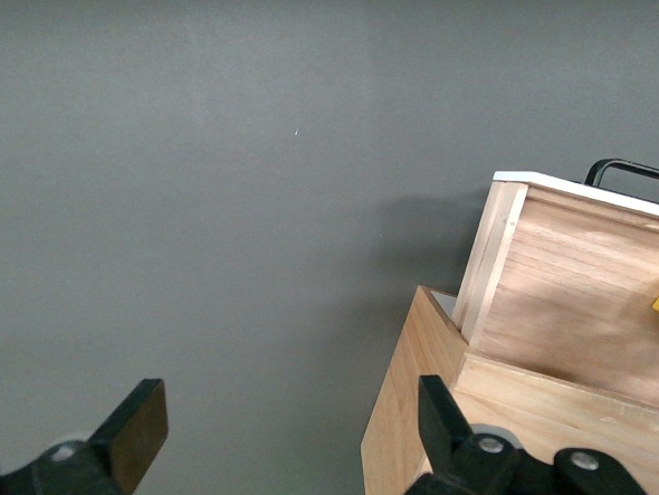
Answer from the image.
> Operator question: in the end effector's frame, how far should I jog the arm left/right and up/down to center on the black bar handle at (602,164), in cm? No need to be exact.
right: 27 / up: 11
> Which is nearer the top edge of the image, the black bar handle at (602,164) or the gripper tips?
the black bar handle at (602,164)
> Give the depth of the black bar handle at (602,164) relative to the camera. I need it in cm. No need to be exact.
40
